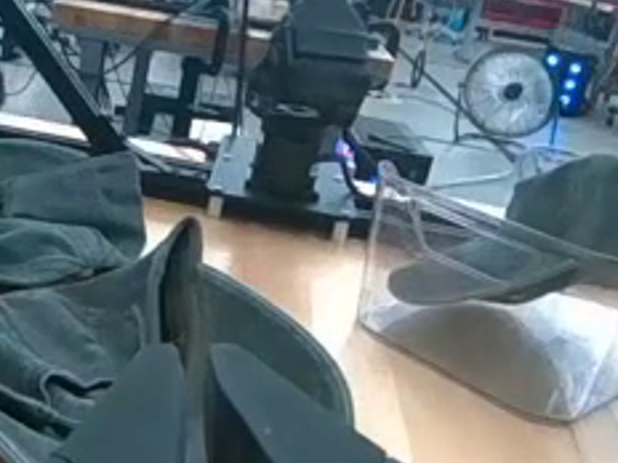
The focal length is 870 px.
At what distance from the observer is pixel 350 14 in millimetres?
719

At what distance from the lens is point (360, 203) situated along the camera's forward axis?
0.844 metres

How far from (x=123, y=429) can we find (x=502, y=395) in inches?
20.74

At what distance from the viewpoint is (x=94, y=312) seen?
48.1 centimetres

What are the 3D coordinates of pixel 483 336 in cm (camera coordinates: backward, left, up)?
(-60.4, -10.9, -6.9)

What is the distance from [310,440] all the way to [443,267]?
520 mm

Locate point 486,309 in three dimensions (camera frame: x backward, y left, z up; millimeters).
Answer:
(-606, -111, -52)

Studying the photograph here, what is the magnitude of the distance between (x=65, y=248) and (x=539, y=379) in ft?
1.059

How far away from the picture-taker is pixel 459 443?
1.705 feet

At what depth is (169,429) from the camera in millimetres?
77

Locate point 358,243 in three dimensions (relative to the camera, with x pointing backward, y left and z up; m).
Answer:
(-0.828, -0.041, -0.011)

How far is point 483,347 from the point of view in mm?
601

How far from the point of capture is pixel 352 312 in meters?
0.665

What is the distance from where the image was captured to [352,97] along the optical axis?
73.9cm

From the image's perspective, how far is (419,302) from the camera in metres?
0.608
